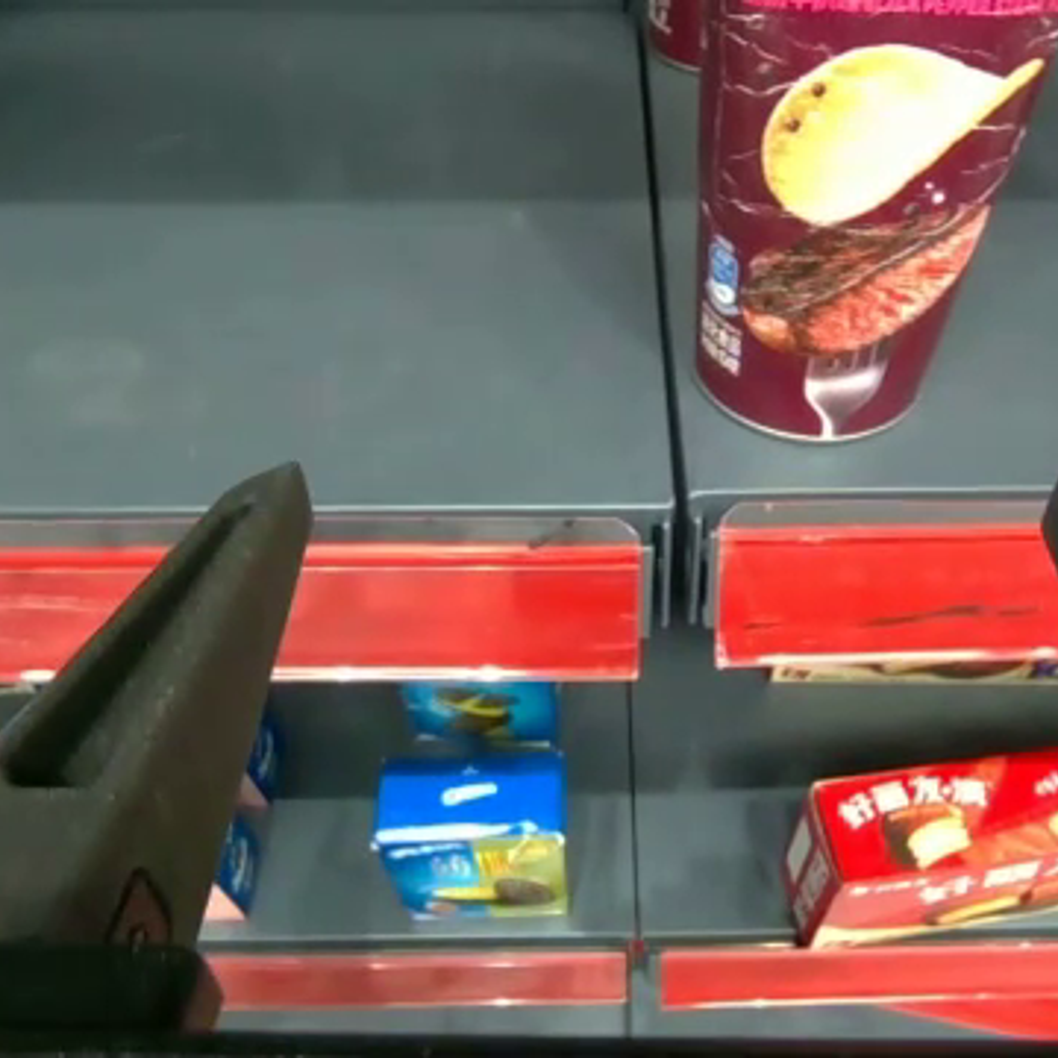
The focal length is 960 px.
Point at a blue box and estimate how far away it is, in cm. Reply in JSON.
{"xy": [465, 836], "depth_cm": 45.2}
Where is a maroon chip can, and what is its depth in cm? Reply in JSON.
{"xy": [865, 92], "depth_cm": 18.3}
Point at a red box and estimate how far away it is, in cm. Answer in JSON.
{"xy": [936, 847], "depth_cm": 47.0}
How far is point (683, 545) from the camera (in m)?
0.247
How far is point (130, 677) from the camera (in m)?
0.088
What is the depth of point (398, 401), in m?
0.267
